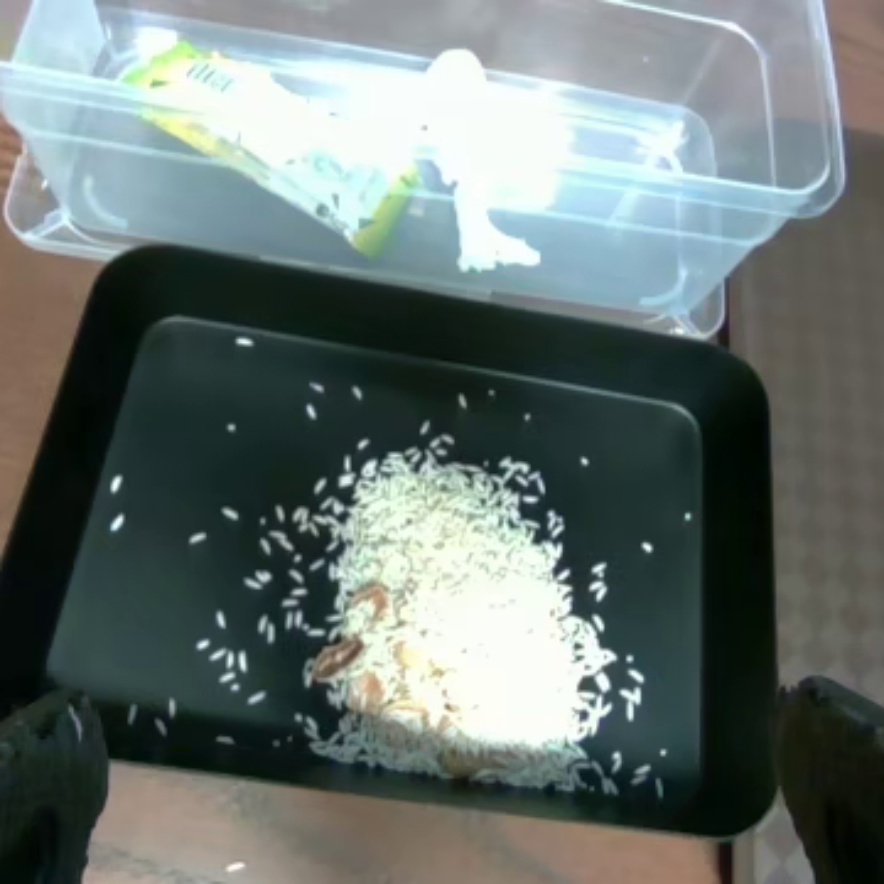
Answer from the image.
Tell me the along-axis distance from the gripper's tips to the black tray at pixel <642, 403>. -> about 25.7 cm
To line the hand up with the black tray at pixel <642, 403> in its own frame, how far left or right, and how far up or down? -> right by 9.3 cm, down by 6.9 cm
